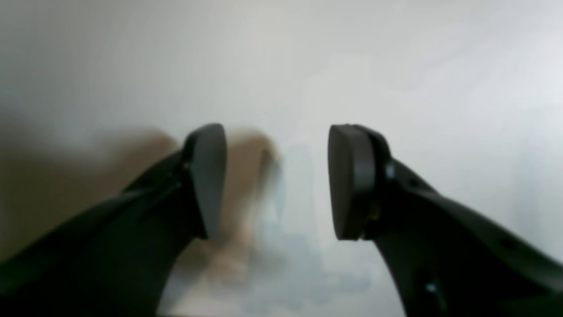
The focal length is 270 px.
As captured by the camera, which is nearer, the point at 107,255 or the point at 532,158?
the point at 107,255

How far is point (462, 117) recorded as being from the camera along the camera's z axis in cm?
14.4

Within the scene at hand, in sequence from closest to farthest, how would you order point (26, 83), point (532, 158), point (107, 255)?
1. point (107, 255)
2. point (532, 158)
3. point (26, 83)

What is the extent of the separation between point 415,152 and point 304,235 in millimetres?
83

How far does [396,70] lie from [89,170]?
21.5 cm

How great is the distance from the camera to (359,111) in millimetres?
154

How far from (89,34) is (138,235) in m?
0.173

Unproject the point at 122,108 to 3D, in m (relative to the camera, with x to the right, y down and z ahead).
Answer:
(-0.106, -0.034, 0.181)

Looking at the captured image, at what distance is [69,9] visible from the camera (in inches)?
7.01

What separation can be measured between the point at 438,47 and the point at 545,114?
6.5 centimetres

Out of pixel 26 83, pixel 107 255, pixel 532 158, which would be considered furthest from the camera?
pixel 26 83

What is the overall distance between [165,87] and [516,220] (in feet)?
0.716

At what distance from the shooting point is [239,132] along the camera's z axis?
0.557 feet

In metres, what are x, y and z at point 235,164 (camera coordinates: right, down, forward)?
(-0.029, 0.004, 0.175)

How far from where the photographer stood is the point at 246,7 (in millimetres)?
156

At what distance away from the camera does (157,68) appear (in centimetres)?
17.2

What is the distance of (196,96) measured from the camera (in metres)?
0.170

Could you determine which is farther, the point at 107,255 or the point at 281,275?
the point at 281,275

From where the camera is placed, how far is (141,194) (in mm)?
74

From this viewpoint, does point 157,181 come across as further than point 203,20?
No

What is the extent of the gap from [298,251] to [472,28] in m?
0.158

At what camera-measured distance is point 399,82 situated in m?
0.148

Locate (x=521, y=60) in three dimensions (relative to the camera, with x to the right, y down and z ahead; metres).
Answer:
(0.123, -0.050, 0.136)
